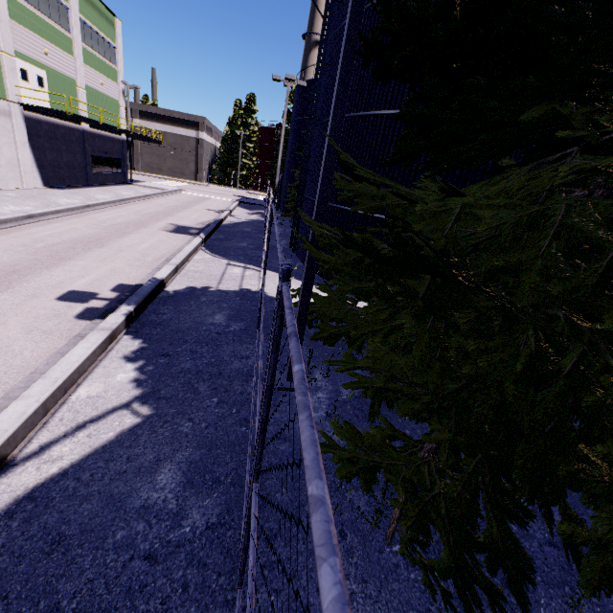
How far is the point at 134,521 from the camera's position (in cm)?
328

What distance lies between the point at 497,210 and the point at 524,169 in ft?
4.69

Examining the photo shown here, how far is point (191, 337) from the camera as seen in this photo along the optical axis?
23.1 ft

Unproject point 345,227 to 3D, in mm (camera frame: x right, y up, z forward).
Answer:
(1475, 3005, 11656)

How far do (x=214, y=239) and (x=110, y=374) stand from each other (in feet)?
42.8

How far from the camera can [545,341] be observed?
3418 millimetres

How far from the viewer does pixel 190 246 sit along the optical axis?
44.2 feet

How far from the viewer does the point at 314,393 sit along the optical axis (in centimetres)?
579

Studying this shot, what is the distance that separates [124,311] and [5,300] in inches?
115

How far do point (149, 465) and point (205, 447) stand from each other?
0.69 meters

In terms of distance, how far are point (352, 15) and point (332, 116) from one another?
1.10 meters

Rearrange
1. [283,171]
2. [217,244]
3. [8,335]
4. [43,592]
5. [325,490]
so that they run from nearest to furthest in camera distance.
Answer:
[325,490], [43,592], [8,335], [217,244], [283,171]

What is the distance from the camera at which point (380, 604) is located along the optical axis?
297 centimetres

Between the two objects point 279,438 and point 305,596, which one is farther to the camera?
point 279,438

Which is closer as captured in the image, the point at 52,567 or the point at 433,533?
the point at 52,567

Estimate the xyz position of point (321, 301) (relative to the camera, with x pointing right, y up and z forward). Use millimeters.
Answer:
(307, 109, 6348)

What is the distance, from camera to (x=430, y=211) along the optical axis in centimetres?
360

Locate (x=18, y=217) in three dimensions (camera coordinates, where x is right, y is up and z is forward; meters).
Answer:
(-12.63, 3.89, 13.45)

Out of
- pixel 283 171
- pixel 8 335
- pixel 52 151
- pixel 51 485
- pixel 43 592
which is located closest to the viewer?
pixel 43 592

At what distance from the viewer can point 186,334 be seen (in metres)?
7.18

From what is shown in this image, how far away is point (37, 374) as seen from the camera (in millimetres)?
5105

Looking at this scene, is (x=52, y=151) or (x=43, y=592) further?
(x=52, y=151)

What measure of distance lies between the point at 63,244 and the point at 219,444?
38.5 ft
